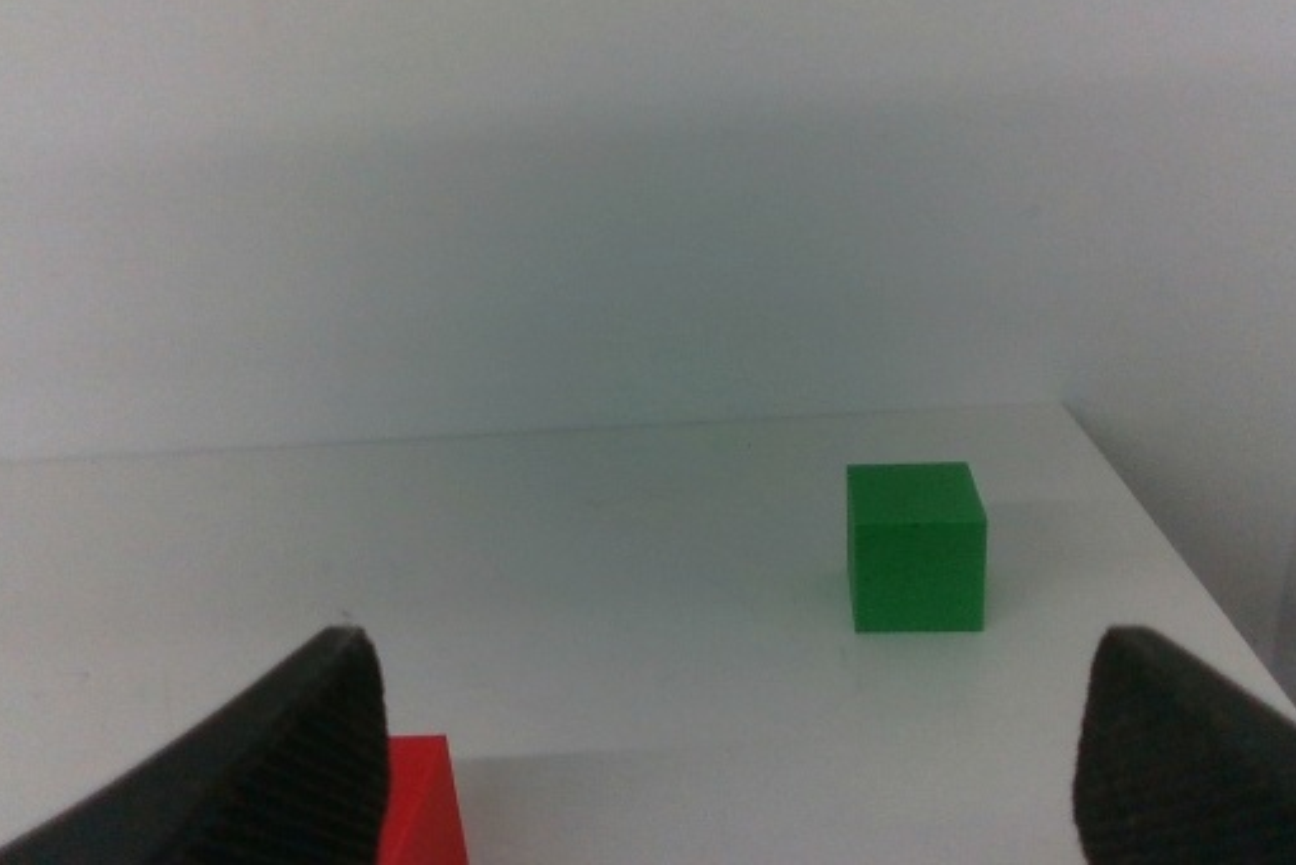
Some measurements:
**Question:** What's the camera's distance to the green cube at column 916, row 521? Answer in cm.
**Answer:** 43.8 centimeters

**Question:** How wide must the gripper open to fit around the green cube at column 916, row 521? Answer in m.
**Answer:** 0.051 meters

